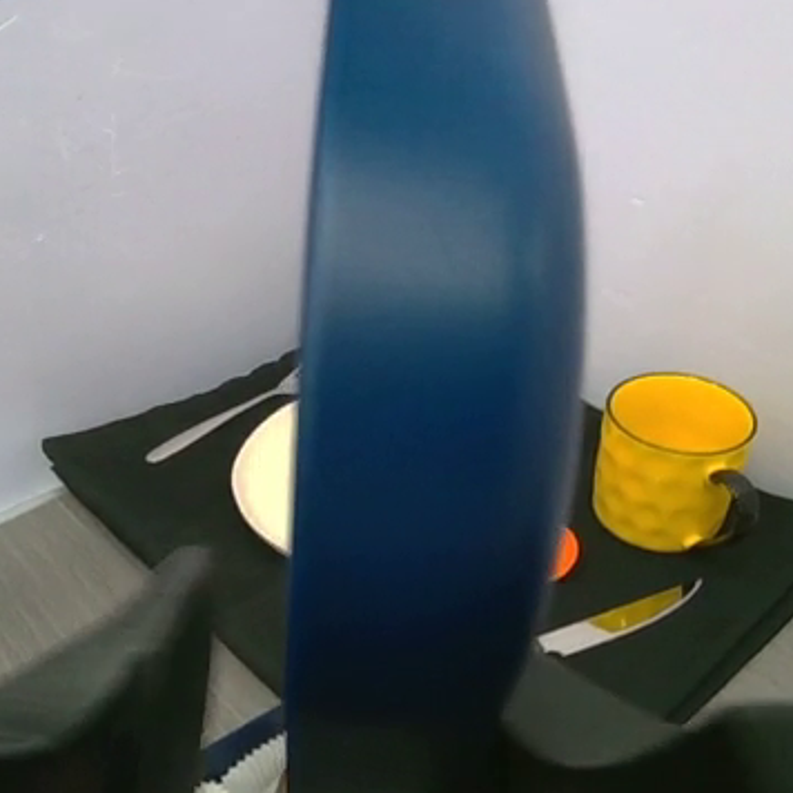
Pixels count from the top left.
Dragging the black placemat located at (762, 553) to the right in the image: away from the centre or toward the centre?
Away from the centre
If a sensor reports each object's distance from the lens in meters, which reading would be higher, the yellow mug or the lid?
The yellow mug
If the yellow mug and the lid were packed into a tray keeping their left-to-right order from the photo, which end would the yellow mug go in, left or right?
Right
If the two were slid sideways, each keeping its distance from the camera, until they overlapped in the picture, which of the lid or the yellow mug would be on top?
The lid
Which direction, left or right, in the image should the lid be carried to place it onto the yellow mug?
Right
